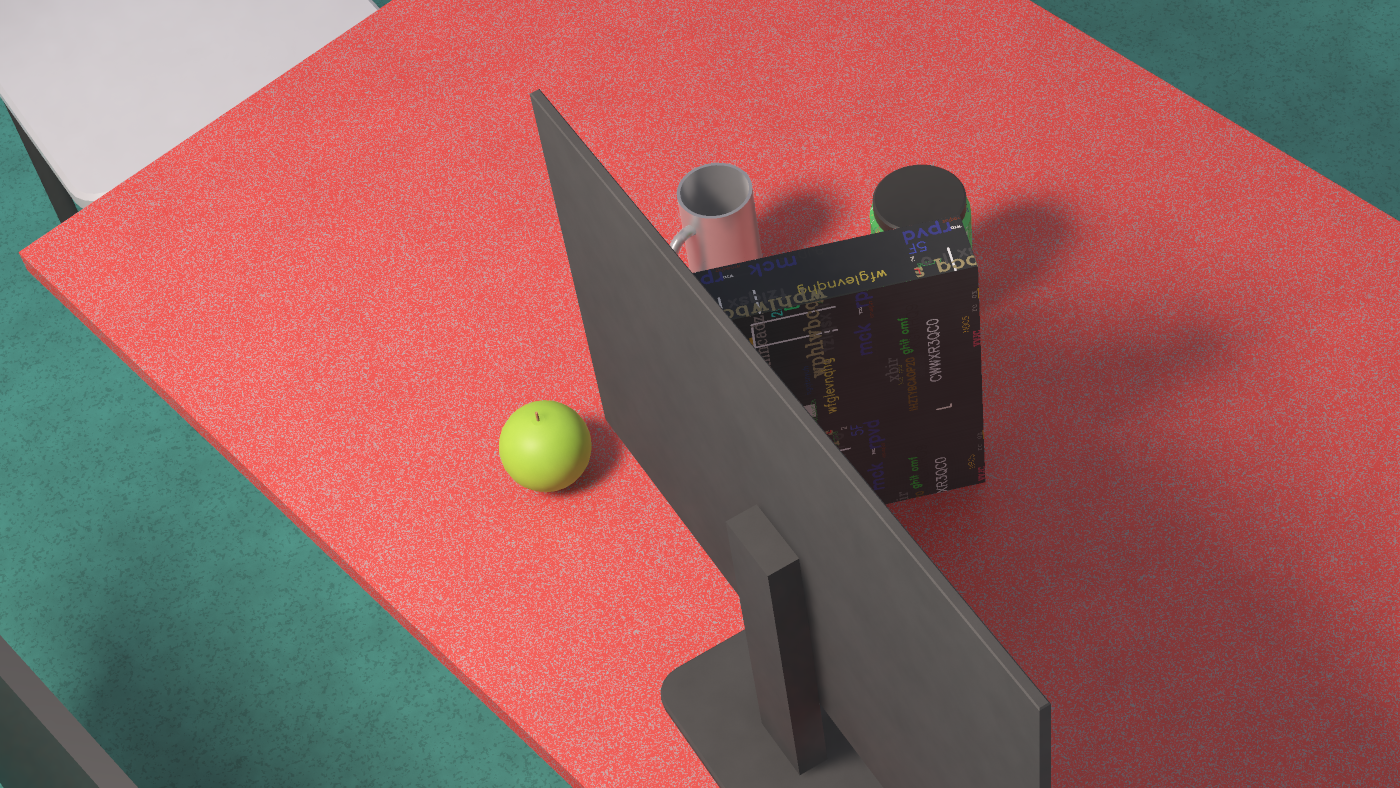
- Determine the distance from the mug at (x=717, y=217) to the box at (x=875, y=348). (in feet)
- 0.9 ft
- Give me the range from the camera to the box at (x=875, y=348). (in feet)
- 6.0 ft
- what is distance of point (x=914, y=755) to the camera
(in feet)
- 5.3 ft
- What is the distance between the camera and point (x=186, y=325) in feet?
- 7.2 ft
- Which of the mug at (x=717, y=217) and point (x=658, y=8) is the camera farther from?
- point (x=658, y=8)
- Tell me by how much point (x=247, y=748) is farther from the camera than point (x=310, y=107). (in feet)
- 1.7 ft
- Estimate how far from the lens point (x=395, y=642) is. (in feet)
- 9.7 ft
